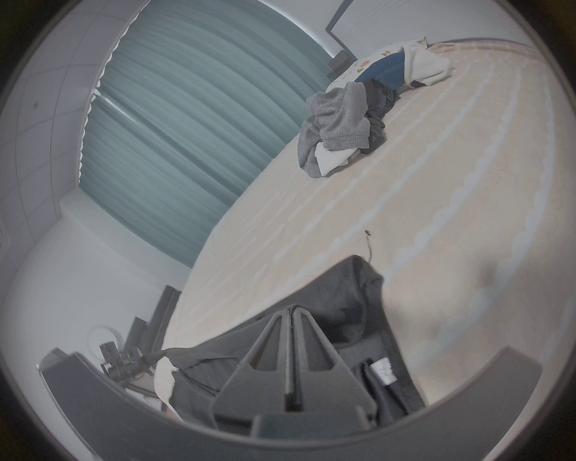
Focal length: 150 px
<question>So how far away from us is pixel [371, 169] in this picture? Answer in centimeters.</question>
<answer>About 22.8 cm.</answer>
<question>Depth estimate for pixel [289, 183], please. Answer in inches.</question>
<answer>About 19.4 in.</answer>
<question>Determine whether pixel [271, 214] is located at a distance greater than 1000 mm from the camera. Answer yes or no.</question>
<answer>No.</answer>
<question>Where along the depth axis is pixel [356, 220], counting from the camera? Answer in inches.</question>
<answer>About 7.8 in.</answer>
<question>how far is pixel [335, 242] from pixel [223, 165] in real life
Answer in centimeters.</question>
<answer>About 161.2 cm.</answer>
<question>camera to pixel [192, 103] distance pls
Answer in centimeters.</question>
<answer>About 105.4 cm.</answer>
